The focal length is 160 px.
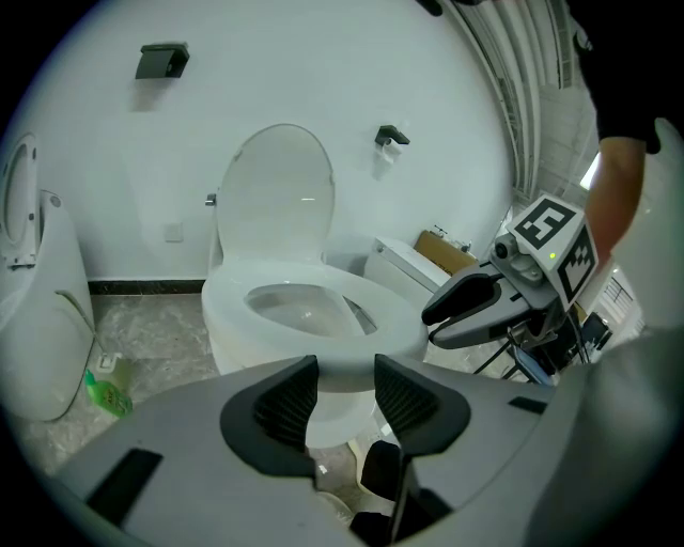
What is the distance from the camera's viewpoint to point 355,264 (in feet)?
4.004

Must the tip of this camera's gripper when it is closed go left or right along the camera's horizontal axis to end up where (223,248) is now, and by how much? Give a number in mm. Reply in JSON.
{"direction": "left", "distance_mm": 328}

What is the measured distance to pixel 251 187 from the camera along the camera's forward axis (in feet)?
1.192

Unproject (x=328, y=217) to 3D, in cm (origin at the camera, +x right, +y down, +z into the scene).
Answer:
(-5.2, -19.7, 52.6)

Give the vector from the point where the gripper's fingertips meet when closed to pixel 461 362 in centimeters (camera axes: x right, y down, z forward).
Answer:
(87.3, 60.3, 86.2)

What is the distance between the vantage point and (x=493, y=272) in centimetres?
15.0

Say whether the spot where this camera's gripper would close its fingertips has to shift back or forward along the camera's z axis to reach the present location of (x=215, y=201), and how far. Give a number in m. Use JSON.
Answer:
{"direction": "forward", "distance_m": 0.220}

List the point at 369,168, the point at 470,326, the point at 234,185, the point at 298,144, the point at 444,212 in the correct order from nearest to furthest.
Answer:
the point at 470,326 < the point at 234,185 < the point at 298,144 < the point at 369,168 < the point at 444,212

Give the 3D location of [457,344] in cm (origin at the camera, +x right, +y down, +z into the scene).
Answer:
(11.2, 6.8, 13.3)

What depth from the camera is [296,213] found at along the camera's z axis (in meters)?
0.466

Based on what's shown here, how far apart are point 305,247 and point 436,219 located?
1452mm

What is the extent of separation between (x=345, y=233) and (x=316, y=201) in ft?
1.776

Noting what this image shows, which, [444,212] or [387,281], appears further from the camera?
[444,212]

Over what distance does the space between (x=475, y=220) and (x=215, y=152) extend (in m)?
2.896

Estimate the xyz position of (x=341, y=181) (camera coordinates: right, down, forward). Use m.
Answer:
(-0.013, -0.512, 0.798)

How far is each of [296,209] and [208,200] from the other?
247 millimetres

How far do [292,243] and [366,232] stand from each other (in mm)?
709

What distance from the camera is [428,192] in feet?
3.798

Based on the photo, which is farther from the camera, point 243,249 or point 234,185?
point 243,249

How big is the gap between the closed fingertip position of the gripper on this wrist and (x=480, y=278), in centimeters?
17.0

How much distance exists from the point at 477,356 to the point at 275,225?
173.0 cm

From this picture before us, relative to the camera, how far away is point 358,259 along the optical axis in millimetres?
1206

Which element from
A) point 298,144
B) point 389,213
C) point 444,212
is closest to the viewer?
point 298,144

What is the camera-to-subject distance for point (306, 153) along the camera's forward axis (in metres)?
0.405

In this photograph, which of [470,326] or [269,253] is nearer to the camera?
[470,326]

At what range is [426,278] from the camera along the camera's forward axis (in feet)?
2.402

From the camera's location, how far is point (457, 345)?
13.3 cm
